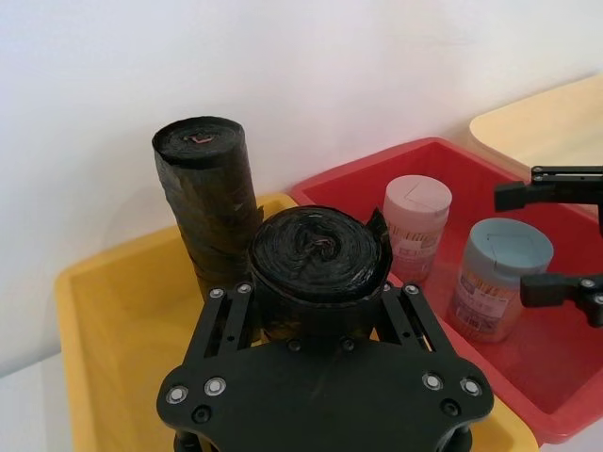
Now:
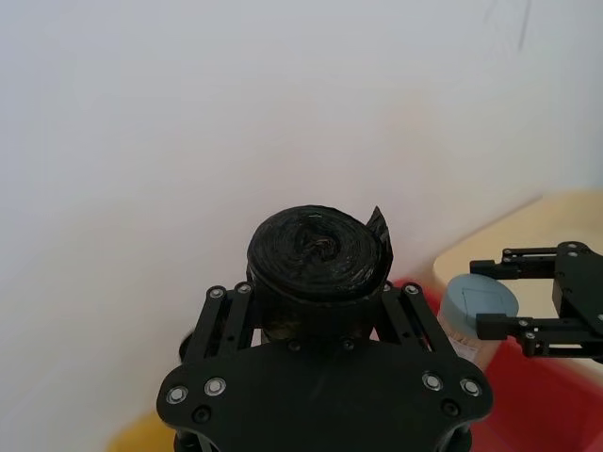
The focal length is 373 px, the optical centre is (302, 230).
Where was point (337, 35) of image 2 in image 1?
out of view
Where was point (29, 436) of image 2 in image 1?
out of view
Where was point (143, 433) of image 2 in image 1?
[108, 259]
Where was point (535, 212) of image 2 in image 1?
[588, 87]
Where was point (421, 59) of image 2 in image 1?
out of view
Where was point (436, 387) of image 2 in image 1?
on the gripper
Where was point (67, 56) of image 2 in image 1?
out of view
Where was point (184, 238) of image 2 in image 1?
out of view
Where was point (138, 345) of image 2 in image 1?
[100, 138]
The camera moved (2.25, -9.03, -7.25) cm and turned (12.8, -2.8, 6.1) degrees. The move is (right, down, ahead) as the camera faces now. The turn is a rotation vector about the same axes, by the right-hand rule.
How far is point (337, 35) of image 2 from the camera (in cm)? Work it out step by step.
Same point in image 1: out of view, so can't triangulate
Depth by eye ≈ 32.0 cm
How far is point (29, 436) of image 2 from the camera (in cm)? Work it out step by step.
Same point in image 1: out of view, so can't triangulate
Depth by eye ≈ 29.4 cm
